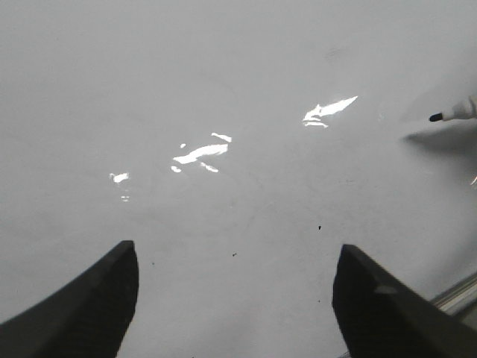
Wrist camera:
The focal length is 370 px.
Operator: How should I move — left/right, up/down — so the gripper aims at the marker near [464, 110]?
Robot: 0.152 m to the right / 0.019 m up
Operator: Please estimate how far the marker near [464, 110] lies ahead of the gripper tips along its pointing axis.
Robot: 0.143 m
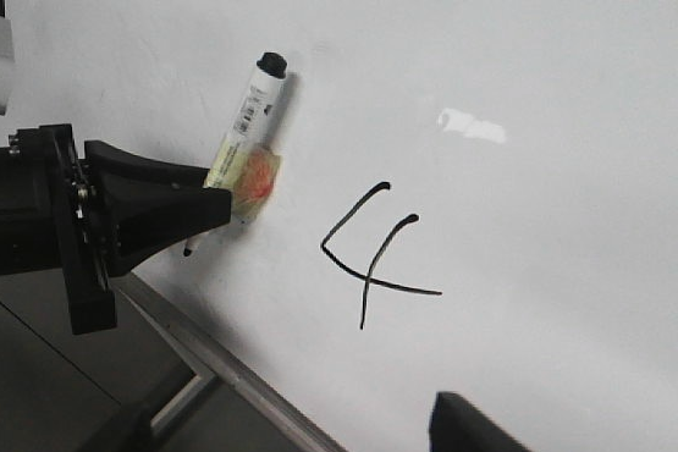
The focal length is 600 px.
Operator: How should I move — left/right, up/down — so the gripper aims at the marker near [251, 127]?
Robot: 0.019 m to the left / 0.036 m up
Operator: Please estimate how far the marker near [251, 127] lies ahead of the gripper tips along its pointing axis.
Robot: 0.222 m
